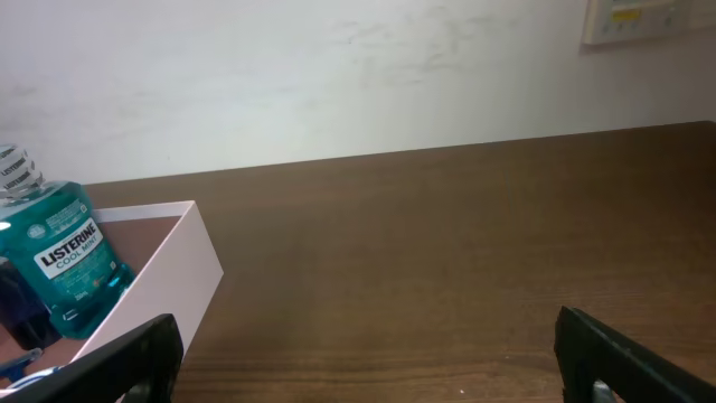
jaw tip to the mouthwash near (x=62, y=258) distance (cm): 32.1
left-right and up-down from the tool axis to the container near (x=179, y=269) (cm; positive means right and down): -15.3, 11.3
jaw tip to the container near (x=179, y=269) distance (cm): 26.7
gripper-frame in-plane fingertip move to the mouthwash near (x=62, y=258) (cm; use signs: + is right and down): -24.7, 9.8
